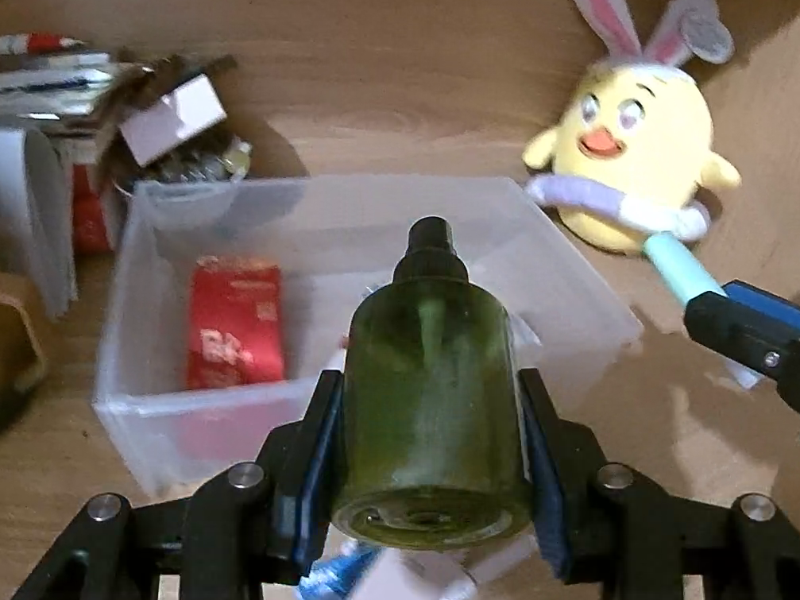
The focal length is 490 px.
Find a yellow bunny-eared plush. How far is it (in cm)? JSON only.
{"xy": [637, 128], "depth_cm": 36.7}
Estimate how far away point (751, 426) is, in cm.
29.1
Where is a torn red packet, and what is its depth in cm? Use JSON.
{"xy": [235, 296], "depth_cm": 26.8}
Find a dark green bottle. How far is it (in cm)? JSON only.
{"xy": [430, 447], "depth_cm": 8.1}
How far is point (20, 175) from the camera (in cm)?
18.6
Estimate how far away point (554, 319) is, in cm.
31.4
